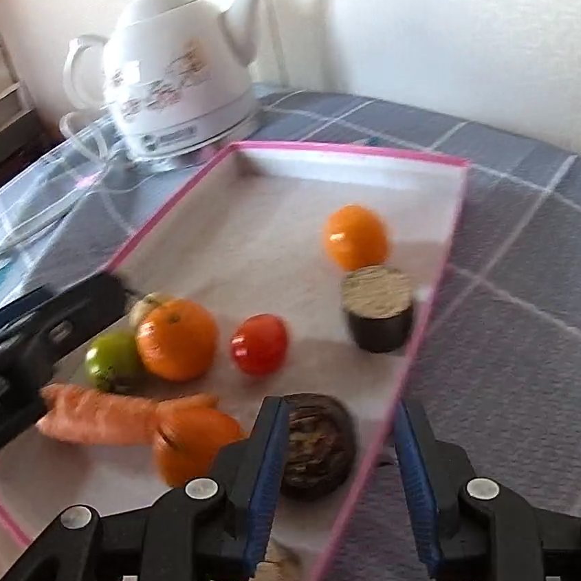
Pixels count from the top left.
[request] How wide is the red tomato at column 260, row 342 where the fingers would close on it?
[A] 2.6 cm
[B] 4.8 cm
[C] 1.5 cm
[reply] [A] 2.6 cm
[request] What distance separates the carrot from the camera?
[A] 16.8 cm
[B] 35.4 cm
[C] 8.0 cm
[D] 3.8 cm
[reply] [A] 16.8 cm
